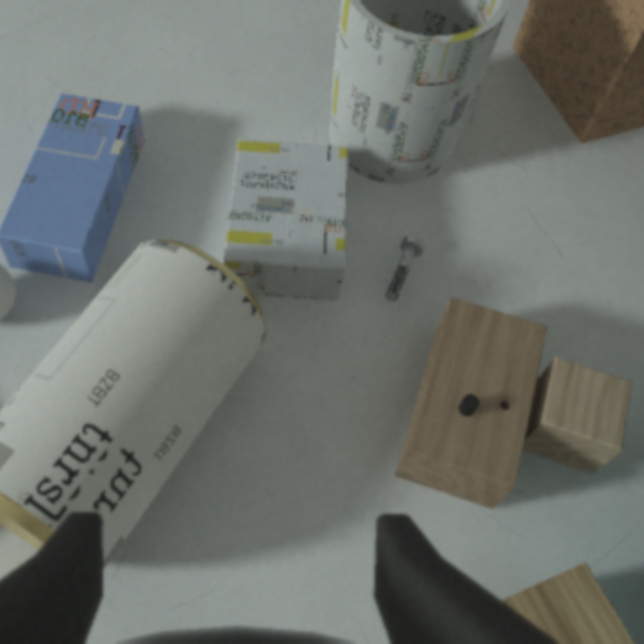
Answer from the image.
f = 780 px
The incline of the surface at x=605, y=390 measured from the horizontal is 0°.
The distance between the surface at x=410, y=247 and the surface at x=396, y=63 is 9 cm.
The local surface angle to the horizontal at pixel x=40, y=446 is 1°.
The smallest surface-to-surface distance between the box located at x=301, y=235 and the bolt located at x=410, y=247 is 2 cm.
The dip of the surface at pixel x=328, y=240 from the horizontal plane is 0°.
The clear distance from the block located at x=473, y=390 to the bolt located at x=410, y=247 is 2 cm.
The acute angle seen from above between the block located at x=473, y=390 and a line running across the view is 73°.
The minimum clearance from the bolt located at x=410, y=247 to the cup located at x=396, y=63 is 4 cm.
